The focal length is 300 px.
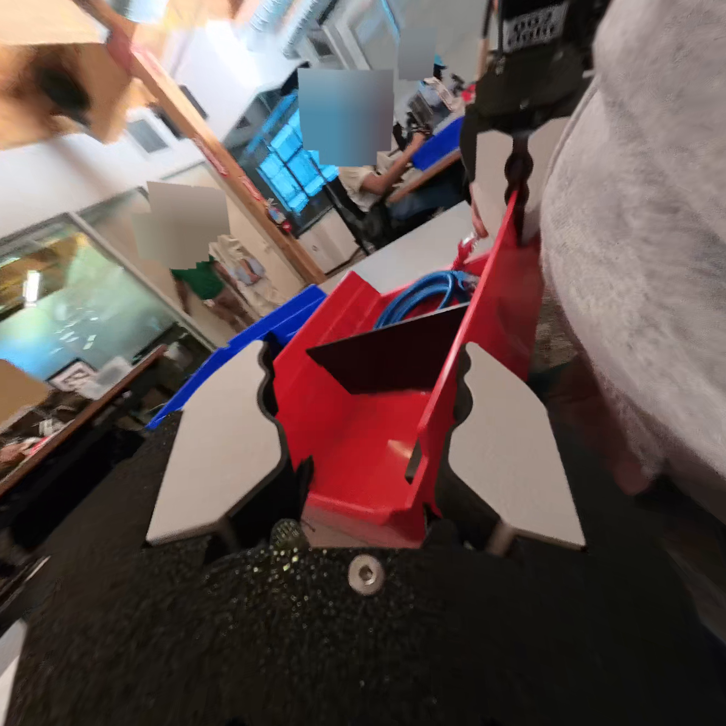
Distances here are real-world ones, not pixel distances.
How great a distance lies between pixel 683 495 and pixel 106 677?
20.2 cm

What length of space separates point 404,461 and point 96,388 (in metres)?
2.176

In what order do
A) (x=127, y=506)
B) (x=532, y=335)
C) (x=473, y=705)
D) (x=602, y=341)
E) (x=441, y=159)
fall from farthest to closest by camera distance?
(x=441, y=159) > (x=532, y=335) > (x=602, y=341) > (x=127, y=506) > (x=473, y=705)

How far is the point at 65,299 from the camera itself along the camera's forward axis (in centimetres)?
322.0

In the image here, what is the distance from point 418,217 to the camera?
7.051ft

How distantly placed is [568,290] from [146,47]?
4.623 metres

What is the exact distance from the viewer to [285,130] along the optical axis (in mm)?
4791

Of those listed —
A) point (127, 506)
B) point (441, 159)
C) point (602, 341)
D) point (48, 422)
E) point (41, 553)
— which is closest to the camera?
point (127, 506)

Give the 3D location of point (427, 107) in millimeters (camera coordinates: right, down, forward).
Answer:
(672, -2652, 3158)

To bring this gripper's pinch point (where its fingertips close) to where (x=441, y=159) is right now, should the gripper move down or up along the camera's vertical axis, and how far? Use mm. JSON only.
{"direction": "up", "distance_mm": 1110}

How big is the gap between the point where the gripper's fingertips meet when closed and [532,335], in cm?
14.8

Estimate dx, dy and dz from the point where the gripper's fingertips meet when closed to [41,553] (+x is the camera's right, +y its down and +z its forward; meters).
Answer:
(-0.538, 0.326, 0.364)

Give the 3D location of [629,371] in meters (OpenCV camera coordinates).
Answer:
(0.084, 0.003, 0.096)

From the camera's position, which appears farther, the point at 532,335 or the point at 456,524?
the point at 532,335

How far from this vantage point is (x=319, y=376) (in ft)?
1.062

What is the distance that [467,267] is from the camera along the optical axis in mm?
313

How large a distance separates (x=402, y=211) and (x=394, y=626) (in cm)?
230.7

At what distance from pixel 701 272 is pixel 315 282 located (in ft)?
13.678

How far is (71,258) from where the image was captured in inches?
131.42

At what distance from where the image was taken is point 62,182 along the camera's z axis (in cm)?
332.6

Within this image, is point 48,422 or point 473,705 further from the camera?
point 48,422

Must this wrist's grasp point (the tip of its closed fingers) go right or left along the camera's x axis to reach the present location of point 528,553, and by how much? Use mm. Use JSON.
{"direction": "right", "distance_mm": 30}

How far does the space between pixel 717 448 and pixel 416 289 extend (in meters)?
0.273

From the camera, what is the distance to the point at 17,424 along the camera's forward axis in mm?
1297

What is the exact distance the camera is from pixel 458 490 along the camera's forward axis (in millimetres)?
69

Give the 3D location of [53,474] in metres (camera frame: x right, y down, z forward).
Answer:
(-1.343, 0.484, 1.324)

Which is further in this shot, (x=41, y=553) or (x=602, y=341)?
(x=41, y=553)
